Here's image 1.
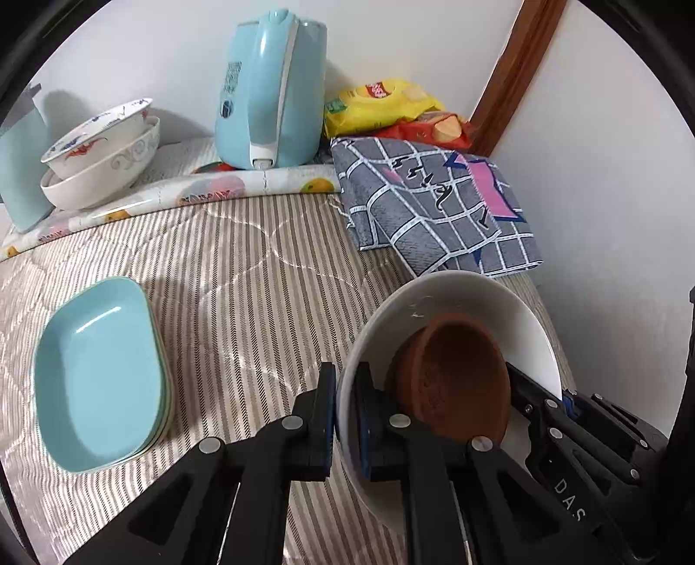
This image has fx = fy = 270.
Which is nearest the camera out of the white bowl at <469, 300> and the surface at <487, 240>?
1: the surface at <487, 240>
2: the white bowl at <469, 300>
2

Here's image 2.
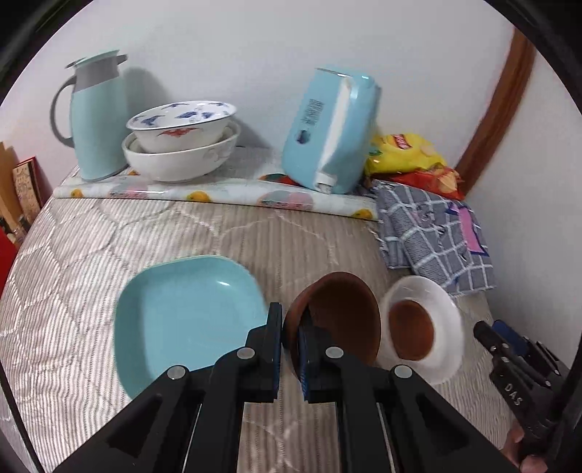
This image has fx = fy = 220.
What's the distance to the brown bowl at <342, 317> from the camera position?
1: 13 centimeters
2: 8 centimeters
1

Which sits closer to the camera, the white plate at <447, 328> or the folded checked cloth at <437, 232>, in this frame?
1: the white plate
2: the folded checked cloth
1

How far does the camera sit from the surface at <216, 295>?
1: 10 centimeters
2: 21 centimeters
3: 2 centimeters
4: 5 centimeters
2

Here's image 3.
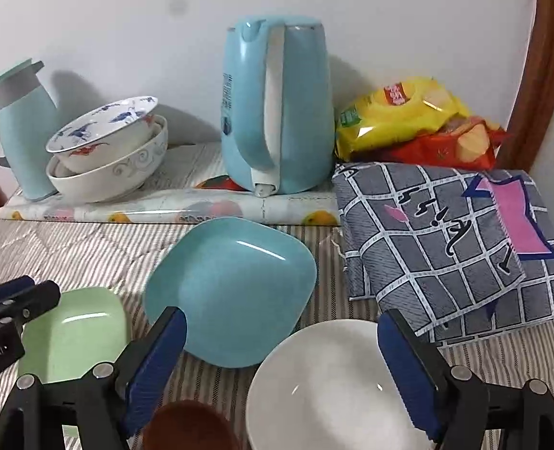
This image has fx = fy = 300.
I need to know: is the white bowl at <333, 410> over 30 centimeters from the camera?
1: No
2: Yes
1

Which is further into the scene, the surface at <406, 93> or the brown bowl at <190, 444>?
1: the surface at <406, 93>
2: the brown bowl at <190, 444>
1

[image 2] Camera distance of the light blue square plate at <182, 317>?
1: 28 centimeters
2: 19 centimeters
2

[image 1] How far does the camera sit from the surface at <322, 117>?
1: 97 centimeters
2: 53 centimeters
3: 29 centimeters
3

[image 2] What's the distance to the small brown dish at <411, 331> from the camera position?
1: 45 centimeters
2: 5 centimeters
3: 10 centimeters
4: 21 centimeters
4

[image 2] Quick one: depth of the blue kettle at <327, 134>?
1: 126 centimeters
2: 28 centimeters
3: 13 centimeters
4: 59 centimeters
2

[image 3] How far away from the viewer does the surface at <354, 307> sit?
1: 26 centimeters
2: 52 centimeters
1

